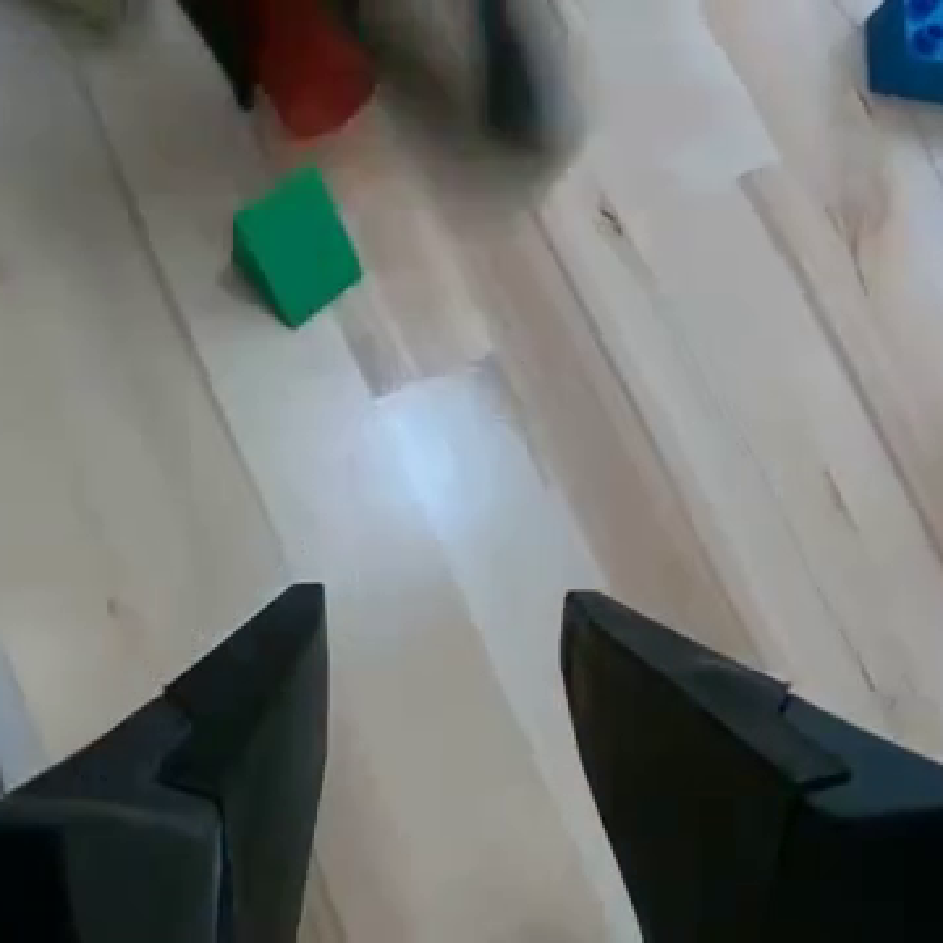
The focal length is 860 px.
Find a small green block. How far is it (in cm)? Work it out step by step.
Location: (292, 247)
Opposite edges: (263, 200), (334, 297)
Size in the image = √((334 − 263)² + (297 − 200)²) = 120 px
Real size ≈ 3.6 cm
Distance = focal length × real size ÷ size in the image = 860 × 3.6 ÷ 120 = 25.8 cm
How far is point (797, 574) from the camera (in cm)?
27.1
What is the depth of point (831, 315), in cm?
29.4
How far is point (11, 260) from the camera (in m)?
0.255
